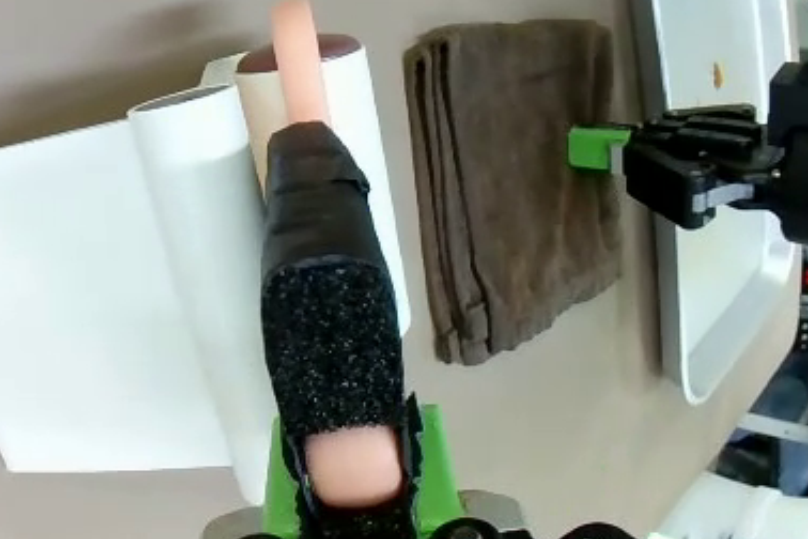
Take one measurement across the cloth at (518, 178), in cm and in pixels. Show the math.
Actual span ≈ 16.3 cm
Endpoints: (505, 25), (533, 334)
Span in pixels = √((533 − 505)² + (334 − 25)²) = 310 px
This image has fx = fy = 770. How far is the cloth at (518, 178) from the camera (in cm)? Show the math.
Depth = focal length × actual span ÷ span in pixels = 770 × 16.3 ÷ 310 = 40.5 cm
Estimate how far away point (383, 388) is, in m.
0.106
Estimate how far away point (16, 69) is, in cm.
22.3
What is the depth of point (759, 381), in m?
0.775
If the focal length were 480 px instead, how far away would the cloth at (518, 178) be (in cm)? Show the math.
Depth = focal length × actual span ÷ span in pixels = 480 × 16.3 ÷ 310 = 25.2 cm
